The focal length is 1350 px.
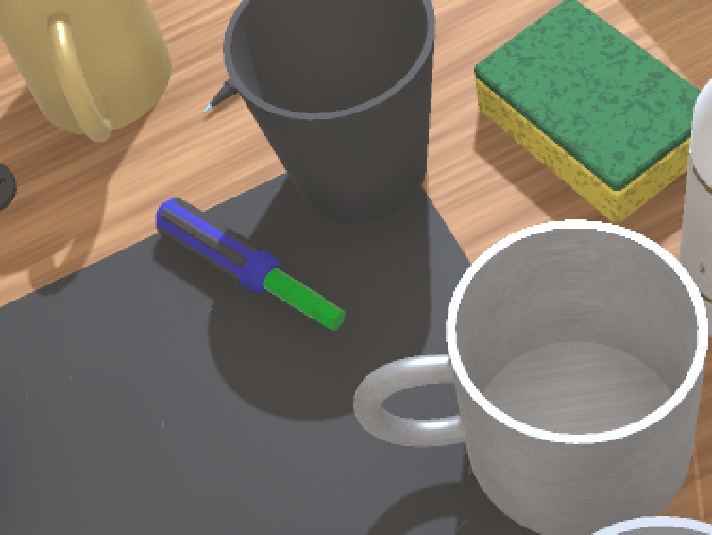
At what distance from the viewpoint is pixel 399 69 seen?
1.883 ft

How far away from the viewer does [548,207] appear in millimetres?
573

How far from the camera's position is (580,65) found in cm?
57.2

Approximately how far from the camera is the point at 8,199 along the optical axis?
615 millimetres

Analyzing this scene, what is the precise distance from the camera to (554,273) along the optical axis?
49.1 centimetres
